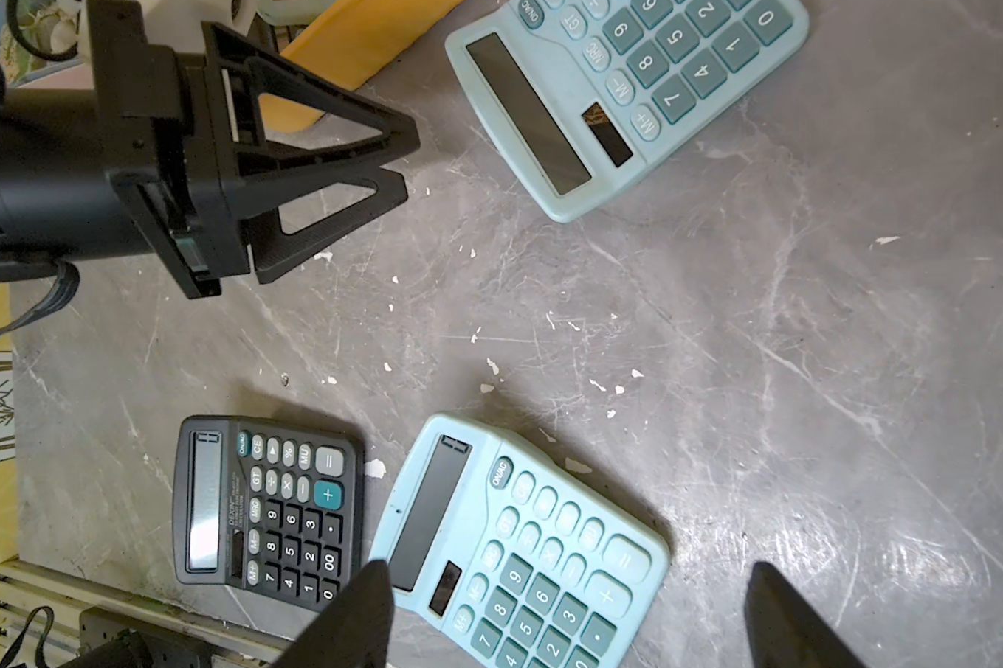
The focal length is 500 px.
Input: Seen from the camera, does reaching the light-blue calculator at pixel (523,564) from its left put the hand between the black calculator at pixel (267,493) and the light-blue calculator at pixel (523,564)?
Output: yes
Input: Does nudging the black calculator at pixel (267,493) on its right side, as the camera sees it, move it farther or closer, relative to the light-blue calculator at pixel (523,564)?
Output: farther
